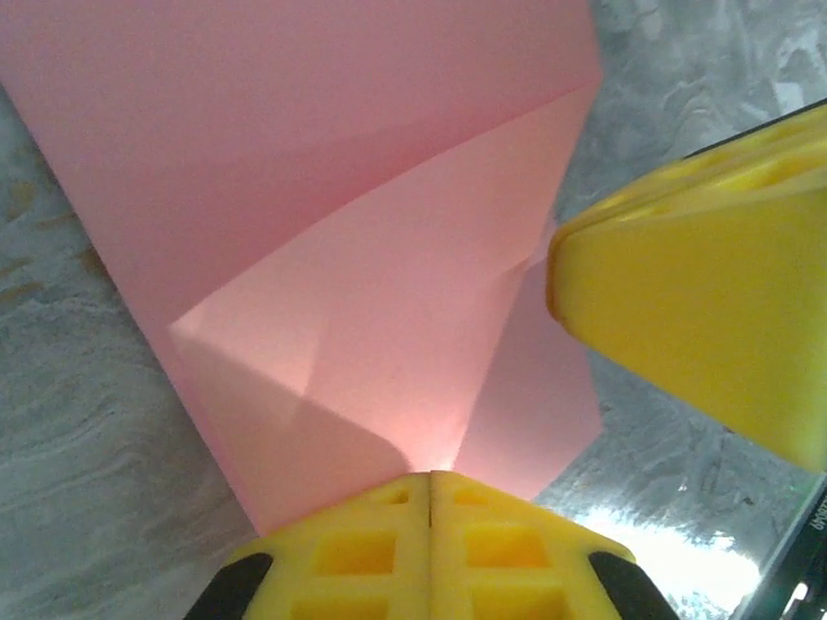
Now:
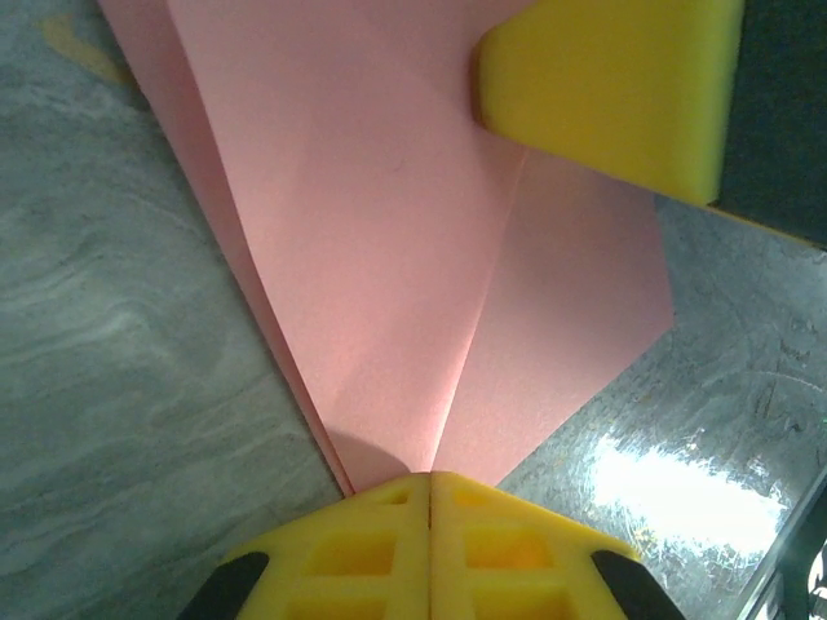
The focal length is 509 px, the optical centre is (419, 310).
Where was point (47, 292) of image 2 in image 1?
[75, 443]
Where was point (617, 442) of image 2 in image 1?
hidden
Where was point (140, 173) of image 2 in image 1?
[147, 350]
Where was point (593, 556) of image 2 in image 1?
on the gripper
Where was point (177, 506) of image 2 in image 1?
[165, 602]
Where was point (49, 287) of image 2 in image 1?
[77, 439]
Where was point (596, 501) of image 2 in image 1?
hidden
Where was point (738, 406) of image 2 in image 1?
[682, 485]
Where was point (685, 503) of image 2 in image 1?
hidden
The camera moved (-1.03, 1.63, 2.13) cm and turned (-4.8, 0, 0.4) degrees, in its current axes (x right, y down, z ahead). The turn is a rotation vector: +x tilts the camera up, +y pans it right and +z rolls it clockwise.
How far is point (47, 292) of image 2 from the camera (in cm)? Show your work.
Same point in image 1: (75, 443)
Lens distortion: small
With the camera's turn undone = (75, 443) rotated by (4.8, 0, -0.4) degrees = (82, 401)
Disparity in y = 401 - 292 = 109 px
Pixels from centre = 401 - 310 = 91 px
Depth = (focal length * move down - pixels from centre * move ahead) / disparity = (509 * 1.63 - 91 * 2.13) / 109 = (829.67 - 193.83) / 109 = 635.84 / 109 = 5.8 cm
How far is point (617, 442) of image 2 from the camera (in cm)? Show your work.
Same point in image 1: hidden, so can't triangulate
Depth by eye ~ 13.2 cm
